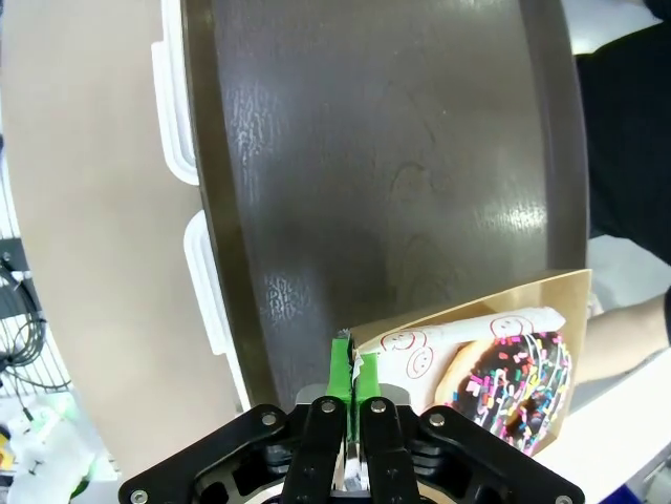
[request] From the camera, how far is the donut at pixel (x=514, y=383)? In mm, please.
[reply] 158 mm
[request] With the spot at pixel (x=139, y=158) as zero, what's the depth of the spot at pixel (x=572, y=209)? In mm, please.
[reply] -101 mm
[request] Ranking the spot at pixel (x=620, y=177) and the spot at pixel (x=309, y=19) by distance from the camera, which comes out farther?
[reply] the spot at pixel (x=620, y=177)
